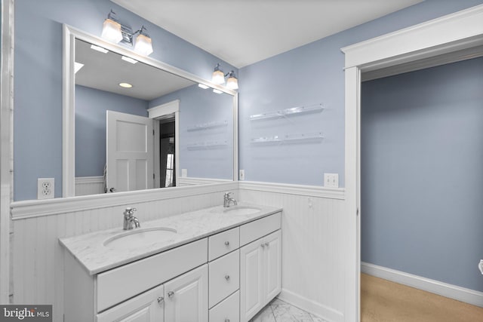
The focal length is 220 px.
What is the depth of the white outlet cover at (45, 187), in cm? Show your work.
Opposite edges: (45, 177), (45, 199)
True span ~ 11.6 cm
Span in pixels = 199 - 177 = 22 px
Distance from the camera = focal length * true span / span in pixels = 220 * 11.6 / 22 = 116.0 cm
